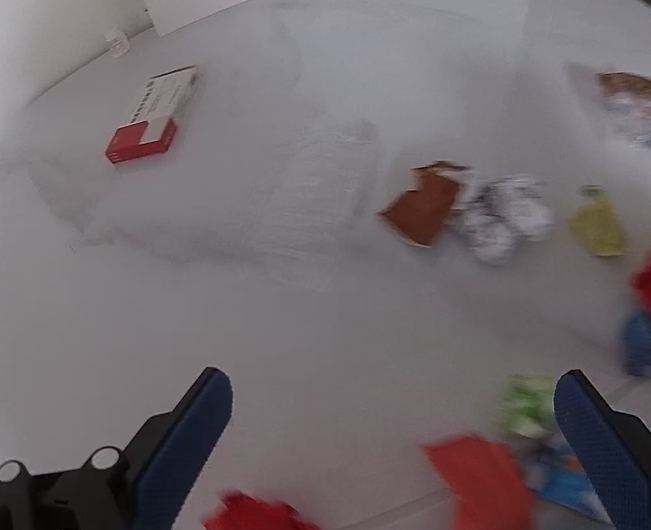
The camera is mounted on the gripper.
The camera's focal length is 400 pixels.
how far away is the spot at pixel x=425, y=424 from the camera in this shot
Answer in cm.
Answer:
About 22.1 cm
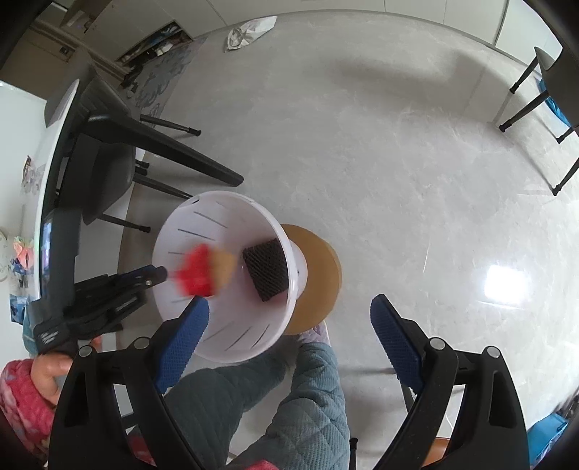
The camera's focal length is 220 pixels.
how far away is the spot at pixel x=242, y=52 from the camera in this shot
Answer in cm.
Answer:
About 103.9 cm
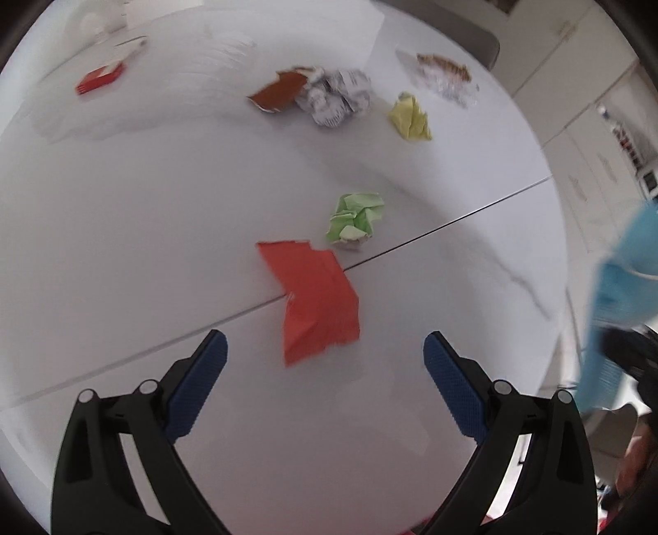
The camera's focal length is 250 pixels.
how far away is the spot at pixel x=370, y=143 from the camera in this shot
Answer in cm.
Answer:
About 23.0 cm
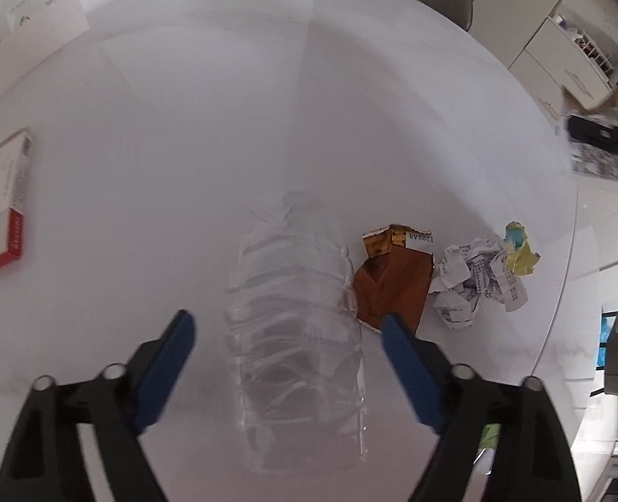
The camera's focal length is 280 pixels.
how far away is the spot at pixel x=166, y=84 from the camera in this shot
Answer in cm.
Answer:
About 19.2 cm
